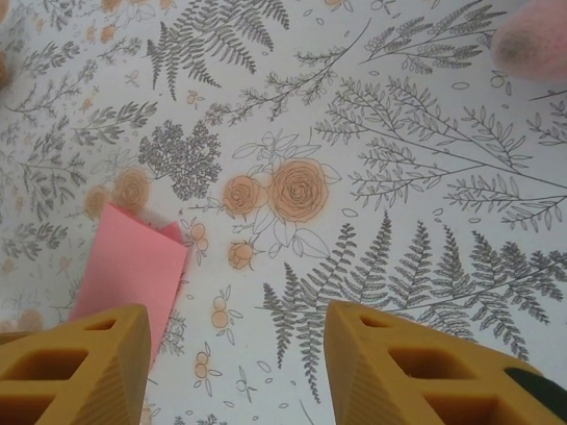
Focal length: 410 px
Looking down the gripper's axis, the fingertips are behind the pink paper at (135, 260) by 175 mm.
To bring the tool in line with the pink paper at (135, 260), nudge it left.
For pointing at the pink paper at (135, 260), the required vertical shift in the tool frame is down.
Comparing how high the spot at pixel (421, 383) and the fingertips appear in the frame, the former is lower.
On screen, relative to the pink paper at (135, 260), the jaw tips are lower.
